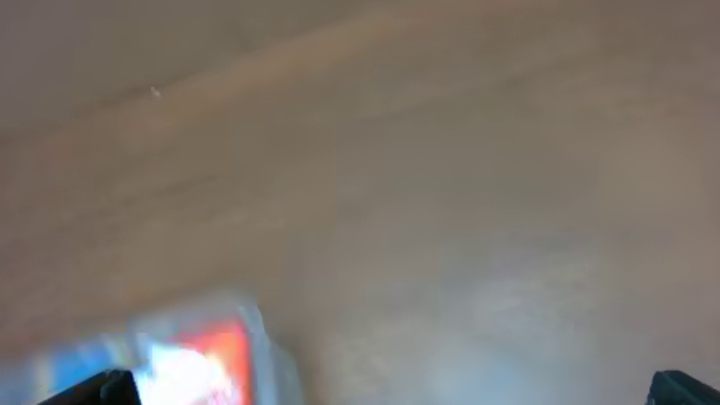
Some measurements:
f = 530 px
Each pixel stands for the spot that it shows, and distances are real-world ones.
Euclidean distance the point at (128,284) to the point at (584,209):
42.8 cm.
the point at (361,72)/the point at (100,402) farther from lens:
The point at (361,72).
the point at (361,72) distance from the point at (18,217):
42.3 cm.
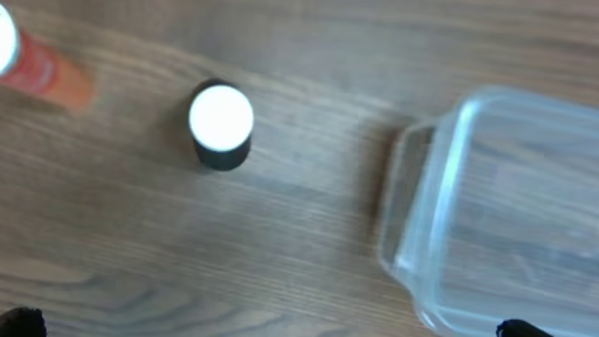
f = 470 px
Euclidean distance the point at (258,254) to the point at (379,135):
11.9 cm.
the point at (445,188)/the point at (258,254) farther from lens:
The point at (258,254).
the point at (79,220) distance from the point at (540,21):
36.0 cm.
